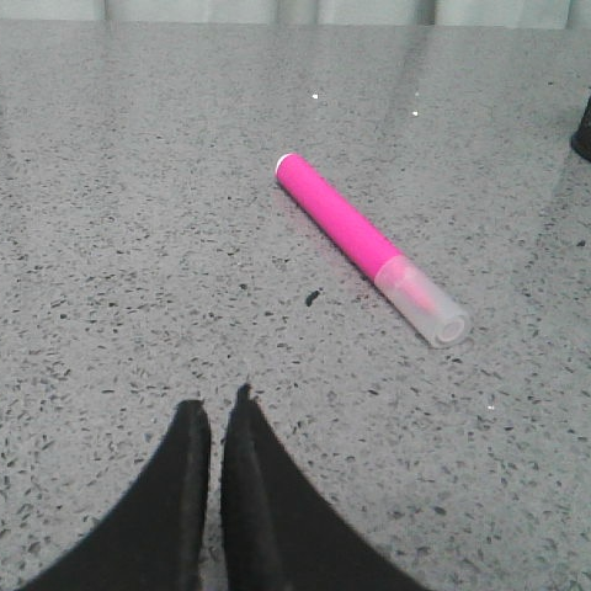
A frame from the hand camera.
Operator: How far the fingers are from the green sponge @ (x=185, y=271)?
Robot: no green sponge visible
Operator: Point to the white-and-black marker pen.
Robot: no white-and-black marker pen in view
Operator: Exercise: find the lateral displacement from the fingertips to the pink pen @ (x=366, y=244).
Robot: right by 5.9 cm
